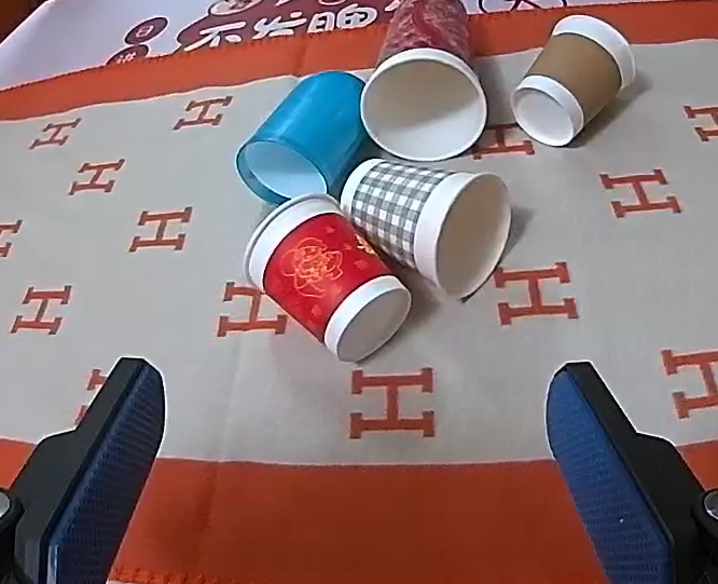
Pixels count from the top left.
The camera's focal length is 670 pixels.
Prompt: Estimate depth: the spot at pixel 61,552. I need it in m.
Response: 0.08 meters.

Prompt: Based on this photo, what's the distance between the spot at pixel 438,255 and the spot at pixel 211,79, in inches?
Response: 15 inches.

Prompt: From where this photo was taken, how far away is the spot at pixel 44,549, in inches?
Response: 3 inches.

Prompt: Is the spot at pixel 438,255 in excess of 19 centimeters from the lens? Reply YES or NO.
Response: YES.

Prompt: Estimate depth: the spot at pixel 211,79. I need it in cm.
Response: 65 centimeters.

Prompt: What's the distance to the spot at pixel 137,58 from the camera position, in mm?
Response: 725 millimeters.

